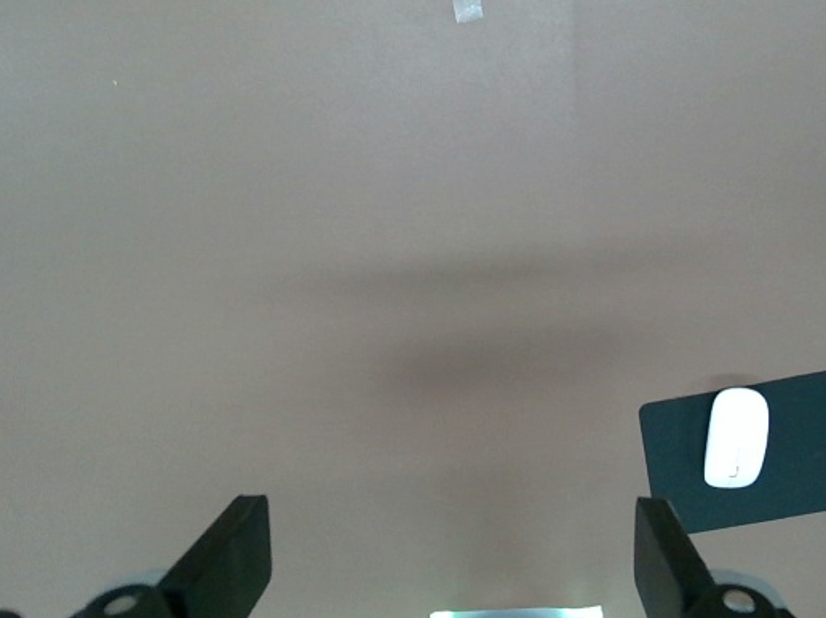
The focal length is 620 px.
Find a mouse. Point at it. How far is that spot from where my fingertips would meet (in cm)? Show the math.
Where the fingertips would meet: pixel (453, 510), depth ≈ 16.4 cm
Mouse: pixel (737, 430), depth ≈ 61.8 cm
Forward = object depth − fingertip depth = 61.8 − 16.4 = 45.4 cm
Right of the fingertips ≈ 25.6 cm
Down from the fingertips ≈ 9.2 cm
Total distance = √(forward² + right² + down²) = √(45.4² + 25.6² + 9.2²) = 52.9 cm
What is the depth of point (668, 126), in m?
0.563
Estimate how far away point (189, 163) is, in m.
0.575
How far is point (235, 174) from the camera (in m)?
0.577
